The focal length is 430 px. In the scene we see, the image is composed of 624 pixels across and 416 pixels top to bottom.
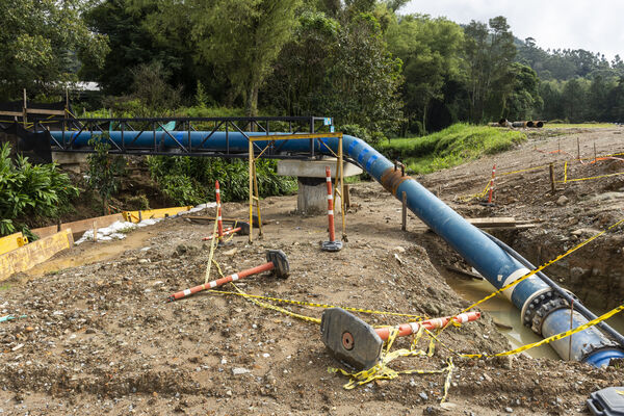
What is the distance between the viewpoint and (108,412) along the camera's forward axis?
3.58 meters

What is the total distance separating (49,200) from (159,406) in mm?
10241

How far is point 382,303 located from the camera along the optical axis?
213 inches

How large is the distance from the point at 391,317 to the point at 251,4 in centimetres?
2027

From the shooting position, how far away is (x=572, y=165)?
12.6 metres

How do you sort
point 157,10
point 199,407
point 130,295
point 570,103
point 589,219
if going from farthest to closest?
1. point 570,103
2. point 157,10
3. point 589,219
4. point 130,295
5. point 199,407

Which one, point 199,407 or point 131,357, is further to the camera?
point 131,357

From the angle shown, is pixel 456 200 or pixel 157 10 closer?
pixel 456 200

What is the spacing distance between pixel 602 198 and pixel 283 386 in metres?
9.15

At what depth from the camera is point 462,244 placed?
802 centimetres

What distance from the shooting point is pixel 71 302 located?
564 centimetres

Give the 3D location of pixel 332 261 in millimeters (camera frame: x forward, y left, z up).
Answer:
(6852, -320, -845)

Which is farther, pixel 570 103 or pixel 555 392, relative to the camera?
pixel 570 103

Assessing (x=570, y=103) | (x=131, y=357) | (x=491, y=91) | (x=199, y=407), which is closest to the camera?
(x=199, y=407)

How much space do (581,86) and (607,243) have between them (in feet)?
183

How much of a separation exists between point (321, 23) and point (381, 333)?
2561 centimetres

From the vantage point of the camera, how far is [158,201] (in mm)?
15469

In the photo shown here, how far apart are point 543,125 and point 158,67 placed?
75.0 feet

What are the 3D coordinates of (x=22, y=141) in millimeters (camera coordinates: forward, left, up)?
(13133, 8756, 1996)

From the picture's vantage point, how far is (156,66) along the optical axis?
25.9 meters

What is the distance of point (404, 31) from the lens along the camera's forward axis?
4116 centimetres

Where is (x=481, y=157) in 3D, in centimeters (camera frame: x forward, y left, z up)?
(2038, -793, 237)

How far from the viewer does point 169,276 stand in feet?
21.1
